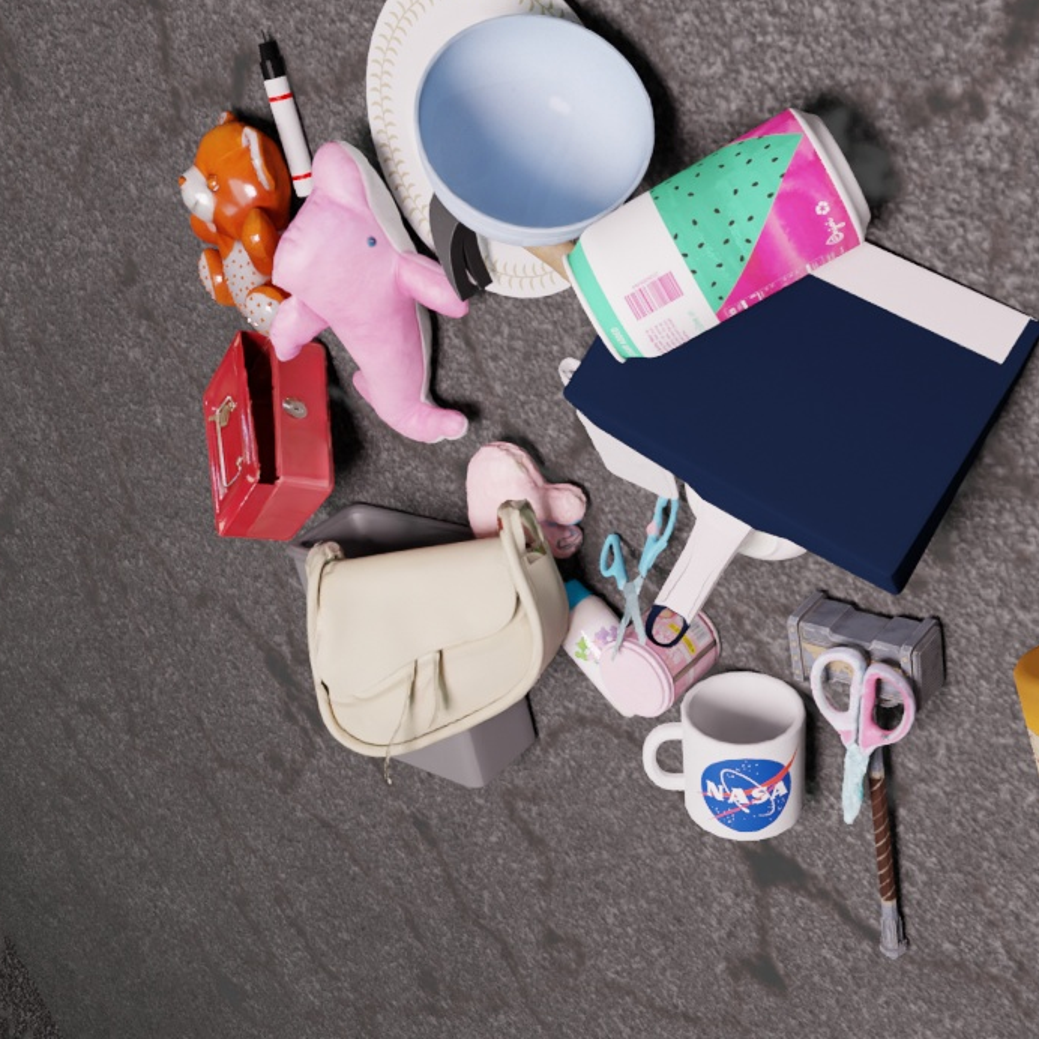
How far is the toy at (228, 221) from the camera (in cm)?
115.5
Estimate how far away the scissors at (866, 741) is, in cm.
96.0
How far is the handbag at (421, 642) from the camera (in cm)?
108.6
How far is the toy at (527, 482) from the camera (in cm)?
111.6
